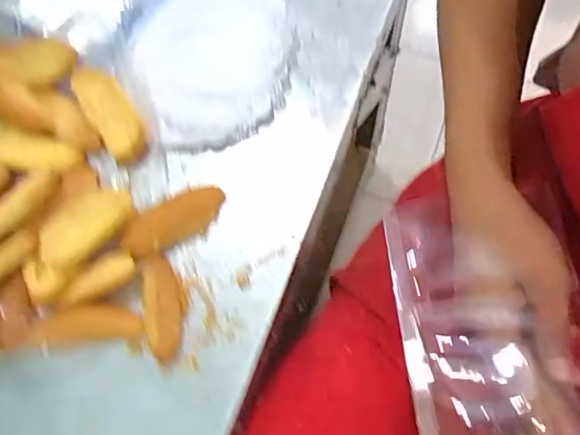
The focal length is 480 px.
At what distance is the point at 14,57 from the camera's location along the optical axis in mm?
475

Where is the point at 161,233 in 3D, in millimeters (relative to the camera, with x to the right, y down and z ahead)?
(-109, 14, 409)

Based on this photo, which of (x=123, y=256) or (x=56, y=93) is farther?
(x=56, y=93)

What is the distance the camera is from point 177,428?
0.374 metres

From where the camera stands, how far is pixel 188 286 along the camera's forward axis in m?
0.405

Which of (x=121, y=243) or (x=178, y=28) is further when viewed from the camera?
(x=178, y=28)

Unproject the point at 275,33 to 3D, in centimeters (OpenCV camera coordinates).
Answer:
(-1.4, -17.5, 46.1)

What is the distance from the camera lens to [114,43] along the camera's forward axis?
0.480 meters

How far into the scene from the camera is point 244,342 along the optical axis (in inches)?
15.28

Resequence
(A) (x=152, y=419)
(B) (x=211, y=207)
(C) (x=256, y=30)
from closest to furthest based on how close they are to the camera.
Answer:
(A) (x=152, y=419), (B) (x=211, y=207), (C) (x=256, y=30)

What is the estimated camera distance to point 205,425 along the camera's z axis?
0.373 m

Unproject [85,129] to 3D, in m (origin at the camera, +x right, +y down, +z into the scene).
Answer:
(-0.194, -0.083, 0.459)

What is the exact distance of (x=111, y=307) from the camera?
1.313ft

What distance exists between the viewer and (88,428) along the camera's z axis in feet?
1.239

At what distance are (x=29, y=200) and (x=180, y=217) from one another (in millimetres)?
134

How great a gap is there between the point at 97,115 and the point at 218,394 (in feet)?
0.860

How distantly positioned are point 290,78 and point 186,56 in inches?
4.01

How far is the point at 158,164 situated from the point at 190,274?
0.108 meters

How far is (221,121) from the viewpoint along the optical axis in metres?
0.438

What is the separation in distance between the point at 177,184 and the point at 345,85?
0.606 ft

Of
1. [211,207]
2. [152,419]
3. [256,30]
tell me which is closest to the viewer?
[152,419]

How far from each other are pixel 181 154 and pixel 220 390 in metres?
0.207

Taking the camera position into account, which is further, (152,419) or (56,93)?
(56,93)
